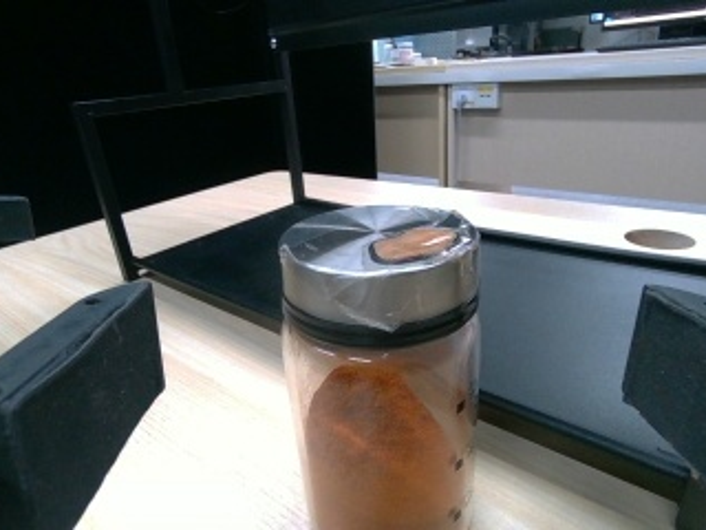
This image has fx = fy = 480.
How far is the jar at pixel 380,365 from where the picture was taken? 13.9 centimeters
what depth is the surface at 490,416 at 23.5 centimeters
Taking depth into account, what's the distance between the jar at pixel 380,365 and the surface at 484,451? 11.2 centimeters
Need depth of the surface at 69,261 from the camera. 48.8 centimeters
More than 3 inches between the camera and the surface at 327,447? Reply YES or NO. YES
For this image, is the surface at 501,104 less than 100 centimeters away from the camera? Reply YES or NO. NO
